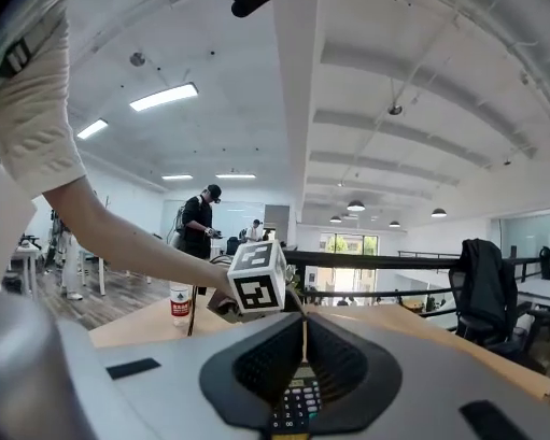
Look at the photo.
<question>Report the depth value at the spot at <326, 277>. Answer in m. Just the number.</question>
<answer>6.94</answer>
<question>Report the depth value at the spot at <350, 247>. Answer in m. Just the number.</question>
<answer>6.76</answer>
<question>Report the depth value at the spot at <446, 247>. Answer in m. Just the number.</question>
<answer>4.01</answer>
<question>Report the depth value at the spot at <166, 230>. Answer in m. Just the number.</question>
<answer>6.38</answer>
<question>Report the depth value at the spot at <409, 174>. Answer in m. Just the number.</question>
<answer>4.07</answer>
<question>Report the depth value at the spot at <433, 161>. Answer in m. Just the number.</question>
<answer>3.39</answer>
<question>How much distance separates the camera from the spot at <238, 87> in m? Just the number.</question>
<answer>2.66</answer>
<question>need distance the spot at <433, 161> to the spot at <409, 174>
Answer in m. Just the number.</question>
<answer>0.85</answer>
